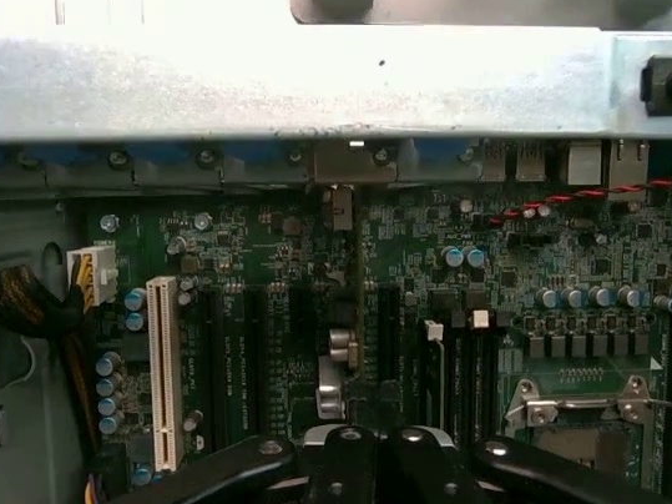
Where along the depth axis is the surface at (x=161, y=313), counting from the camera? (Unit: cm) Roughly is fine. About 22 centimetres from the camera.
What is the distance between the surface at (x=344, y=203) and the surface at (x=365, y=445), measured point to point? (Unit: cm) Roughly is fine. Straight line: 8 centimetres.
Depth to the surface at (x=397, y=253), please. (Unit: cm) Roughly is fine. Somewhere near 23 centimetres.
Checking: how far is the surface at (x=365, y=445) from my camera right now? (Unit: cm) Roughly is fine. 10 centimetres, roughly.
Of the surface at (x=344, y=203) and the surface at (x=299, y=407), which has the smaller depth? That would be the surface at (x=344, y=203).
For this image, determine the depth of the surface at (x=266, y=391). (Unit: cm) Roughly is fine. I'd estimate 23 centimetres.
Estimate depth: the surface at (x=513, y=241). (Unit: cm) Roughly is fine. 23 centimetres or so.
